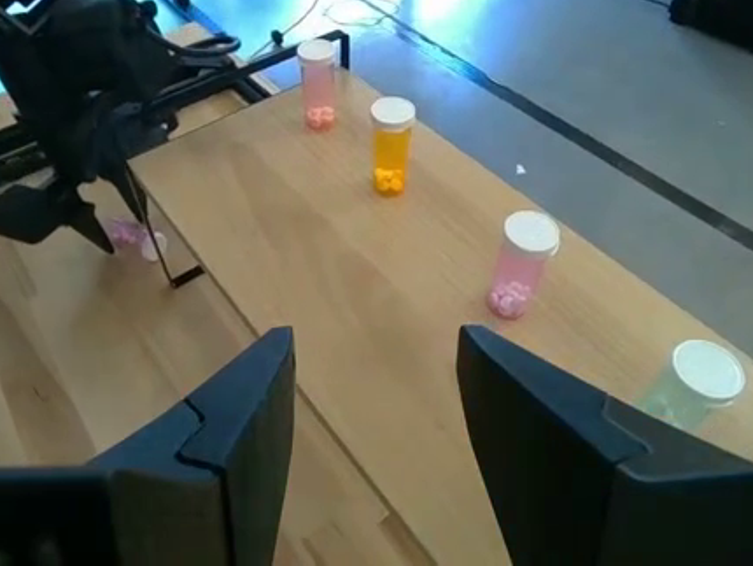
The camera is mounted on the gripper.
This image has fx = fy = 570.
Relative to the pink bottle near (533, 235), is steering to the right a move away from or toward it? toward
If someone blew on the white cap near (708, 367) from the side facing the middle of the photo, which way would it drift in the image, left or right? right
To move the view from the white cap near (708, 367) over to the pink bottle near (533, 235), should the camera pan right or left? left
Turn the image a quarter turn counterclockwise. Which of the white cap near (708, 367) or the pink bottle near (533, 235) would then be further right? the white cap
